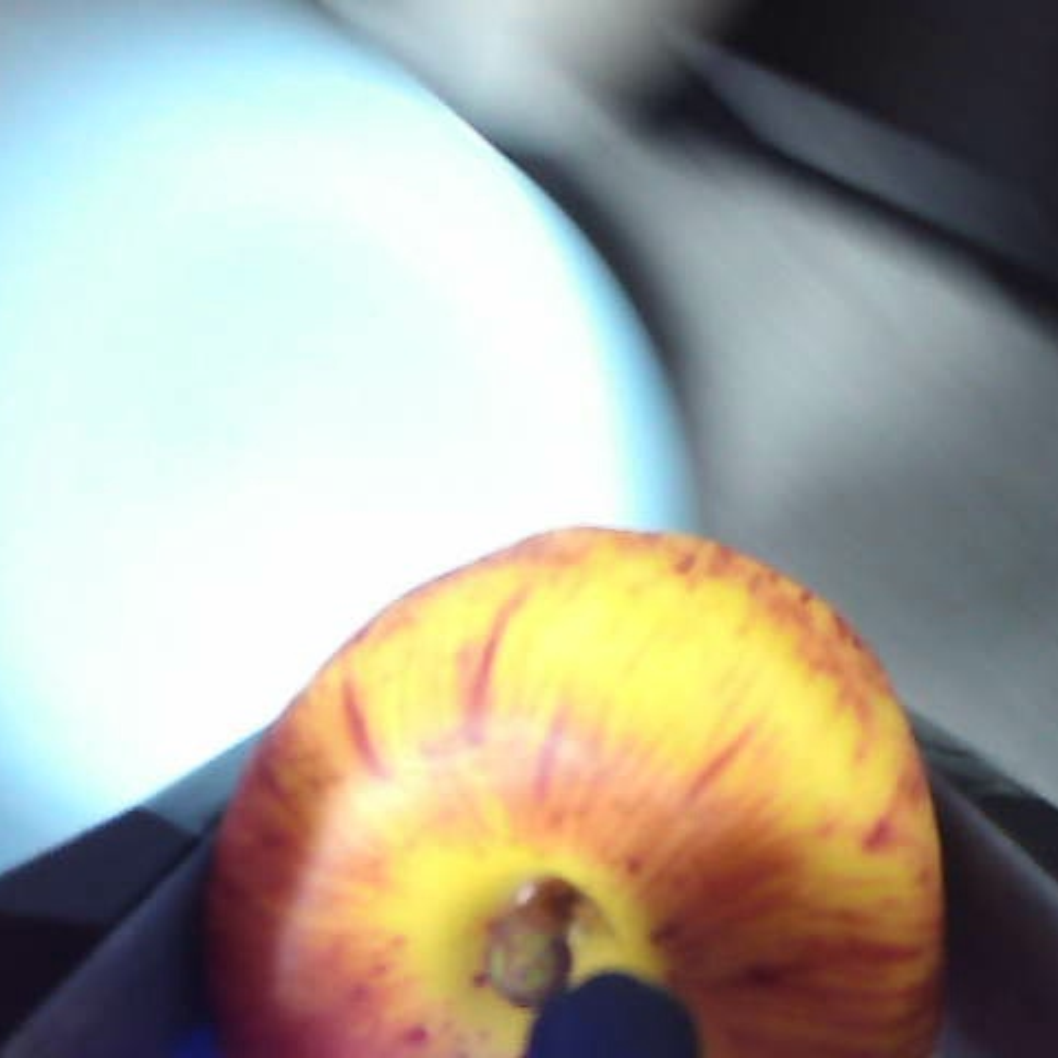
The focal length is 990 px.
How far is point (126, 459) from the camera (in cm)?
23.5
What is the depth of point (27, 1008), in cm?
7.0
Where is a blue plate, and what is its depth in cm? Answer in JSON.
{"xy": [208, 422], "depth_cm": 23.4}
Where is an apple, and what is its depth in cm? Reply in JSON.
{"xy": [580, 803], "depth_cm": 7.9}
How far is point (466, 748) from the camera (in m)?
0.080
